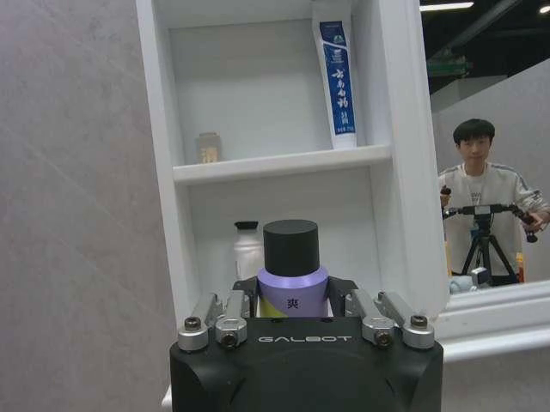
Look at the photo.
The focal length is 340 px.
What's the straight distance from the small jar @ <207, 148> over to the blue label @ <335, 74> (cm)? 19.7 centimeters
Camera distance of the small jar @ <207, 148> (cm)? 43.0 centimeters
What's the distance to the translucent white bottle @ <247, 250> from the camera position (cm)? 43.1 centimeters
